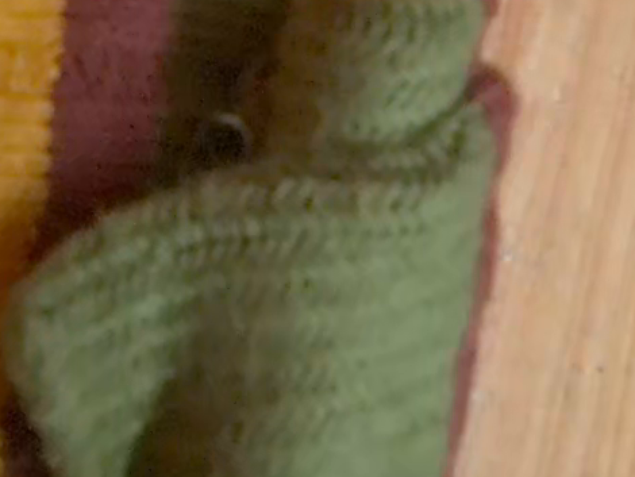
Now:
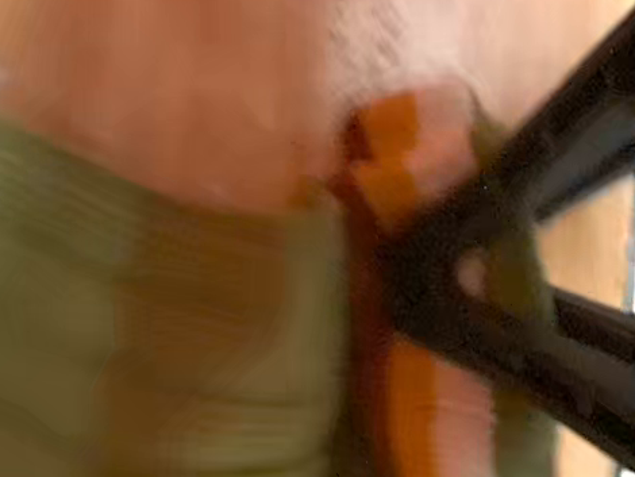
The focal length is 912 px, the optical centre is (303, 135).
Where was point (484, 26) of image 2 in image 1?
[609, 20]
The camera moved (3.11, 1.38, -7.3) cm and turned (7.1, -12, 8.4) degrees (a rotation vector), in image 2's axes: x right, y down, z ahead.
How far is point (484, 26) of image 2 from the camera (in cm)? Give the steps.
In image 1: (609, 20)
Lens distortion: small, but non-square pixels can throw off triangulation
Estimated depth ~ 19.6 cm
